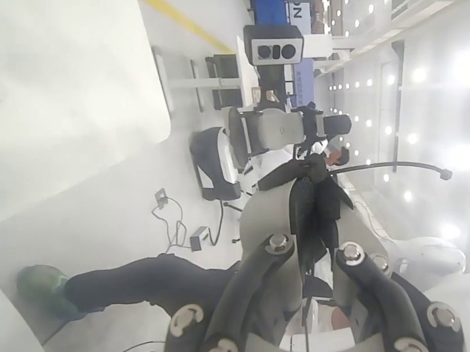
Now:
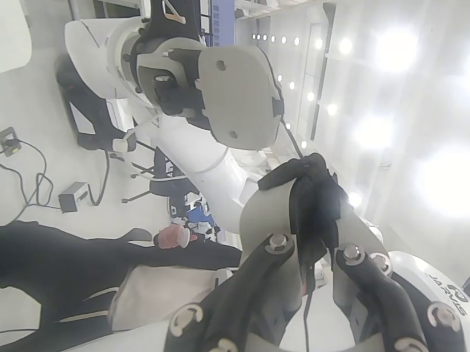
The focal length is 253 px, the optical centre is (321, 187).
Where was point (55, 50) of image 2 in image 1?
[189, 130]
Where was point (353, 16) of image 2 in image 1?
[423, 46]
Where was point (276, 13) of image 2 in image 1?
[349, 63]
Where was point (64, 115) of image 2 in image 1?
[194, 176]
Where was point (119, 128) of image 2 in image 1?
[229, 181]
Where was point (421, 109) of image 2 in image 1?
out of view
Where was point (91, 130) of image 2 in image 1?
[211, 185]
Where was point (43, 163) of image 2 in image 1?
[180, 213]
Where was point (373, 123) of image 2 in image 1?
[461, 145]
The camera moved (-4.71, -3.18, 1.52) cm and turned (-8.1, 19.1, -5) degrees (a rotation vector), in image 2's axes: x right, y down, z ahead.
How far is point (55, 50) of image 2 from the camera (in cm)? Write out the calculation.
In image 1: (189, 130)
Lens distortion: small
Without the rotation = (189, 130) rotated by (8.1, -19.1, 5) degrees = (50, 47)
Parallax in x = 50 - 55 = -5 px, too small to triangulate
Depth by eye ≈ 161.6 cm
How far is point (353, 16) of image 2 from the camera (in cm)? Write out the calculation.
In image 1: (423, 46)
Lens distortion: small
Without the rotation = (423, 46) rotated by (8.1, -19.1, 5) degrees = (351, 16)
Parallax in x = 351 - 353 = -2 px, too small to triangulate
Depth by eye ≈ 539.9 cm
